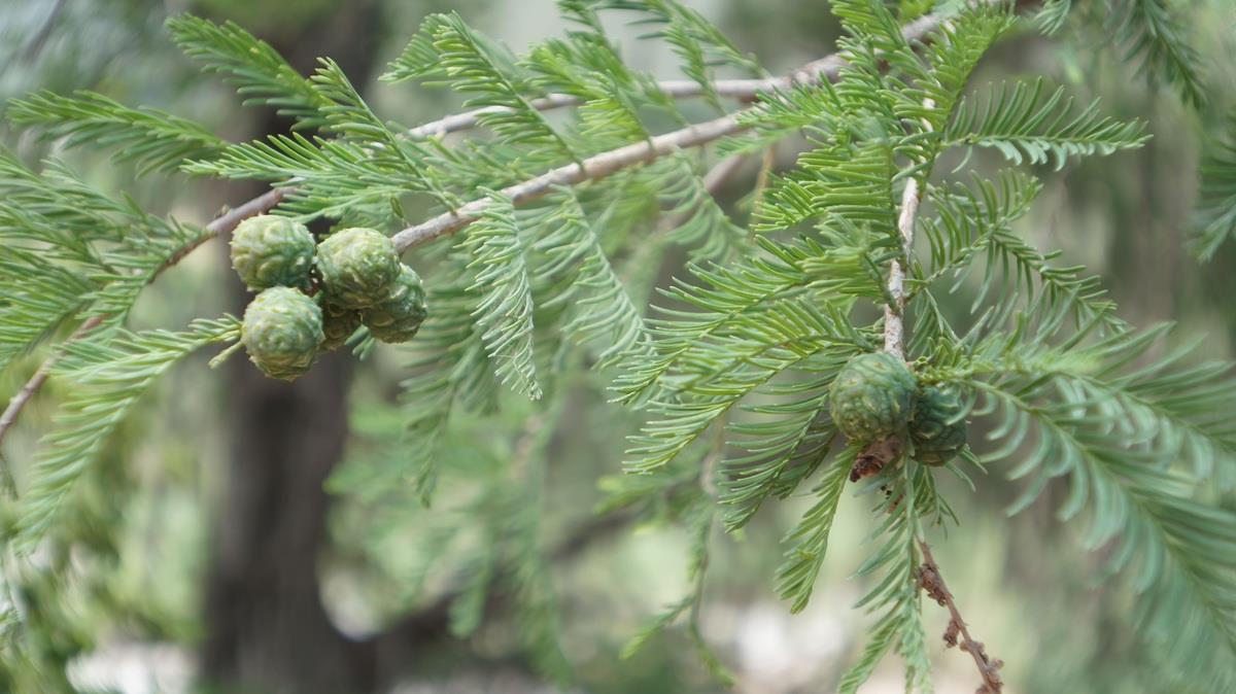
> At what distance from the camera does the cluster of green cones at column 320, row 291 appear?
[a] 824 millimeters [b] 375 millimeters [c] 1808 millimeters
b
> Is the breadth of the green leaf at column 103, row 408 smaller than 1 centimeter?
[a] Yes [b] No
b
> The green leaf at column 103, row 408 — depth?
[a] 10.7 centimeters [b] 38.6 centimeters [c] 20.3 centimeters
b
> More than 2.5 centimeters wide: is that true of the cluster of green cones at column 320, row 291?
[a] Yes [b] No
a
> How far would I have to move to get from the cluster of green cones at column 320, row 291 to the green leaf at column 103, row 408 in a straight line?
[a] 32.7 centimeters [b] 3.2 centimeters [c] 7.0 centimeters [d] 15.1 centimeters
c
